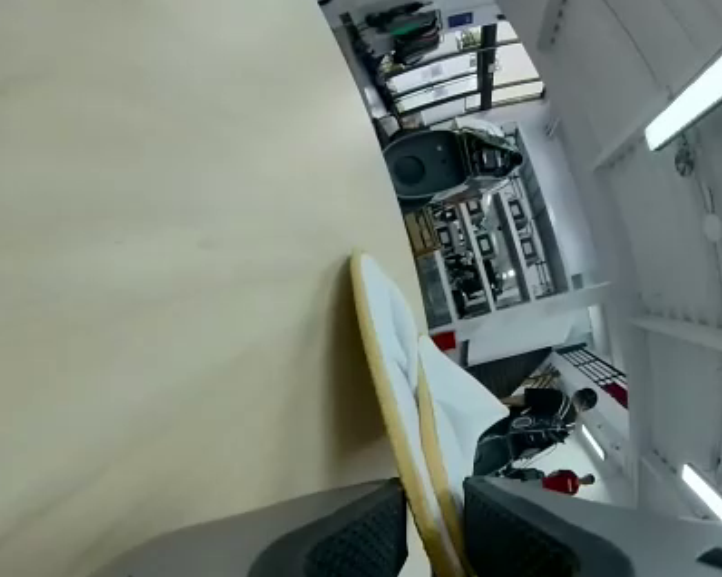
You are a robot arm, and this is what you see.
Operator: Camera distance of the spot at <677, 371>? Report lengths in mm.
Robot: 1596 mm
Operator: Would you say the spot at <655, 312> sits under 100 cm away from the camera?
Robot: no
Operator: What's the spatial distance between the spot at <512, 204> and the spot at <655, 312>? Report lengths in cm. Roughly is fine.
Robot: 210 cm
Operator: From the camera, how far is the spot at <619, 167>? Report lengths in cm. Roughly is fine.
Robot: 218 cm
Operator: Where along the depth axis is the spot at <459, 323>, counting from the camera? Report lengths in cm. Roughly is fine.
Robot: 280 cm
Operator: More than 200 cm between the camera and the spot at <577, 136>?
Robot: yes
